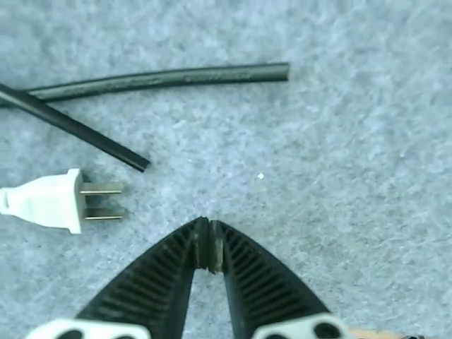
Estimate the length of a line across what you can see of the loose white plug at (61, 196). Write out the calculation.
Real span ≈ 2.0 cm
Edge pixels: (61, 174), (61, 228)
Apparent span = 228 − 174 = 54 px
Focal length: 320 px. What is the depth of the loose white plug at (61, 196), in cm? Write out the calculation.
Depth = focal length × real span / apparent span = 320 × 2.0 / 54 = 11.9 cm
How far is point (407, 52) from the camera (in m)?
0.099
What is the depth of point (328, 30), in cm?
9.6
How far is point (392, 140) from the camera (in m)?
0.115
